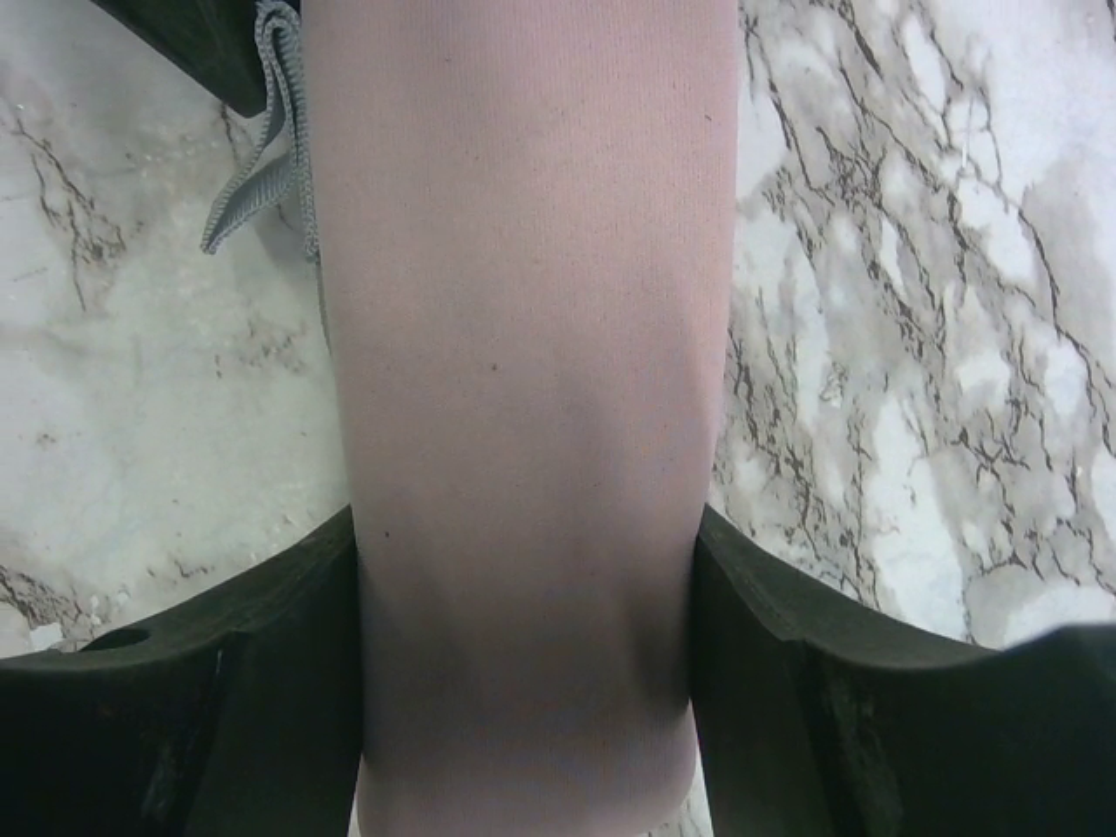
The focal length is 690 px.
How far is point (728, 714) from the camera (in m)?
0.10
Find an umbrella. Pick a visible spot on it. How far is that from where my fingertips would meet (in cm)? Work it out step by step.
Where the fingertips would meet: at (534, 512), depth: about 14.9 cm
Umbrella: at (523, 314), depth: about 10.0 cm
Forward = object depth - fingertip depth = 10.0 - 14.9 = -4.9 cm
Right of the fingertips: about 0.0 cm
Down from the fingertips: about -3.5 cm
Distance = sqrt(forward^2 + right^2 + down^2) = sqrt((-4.9)^2 + 0.0^2 + (-3.5)^2) = 6.0 cm
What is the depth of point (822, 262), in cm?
17.7
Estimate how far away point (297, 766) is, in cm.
9.3
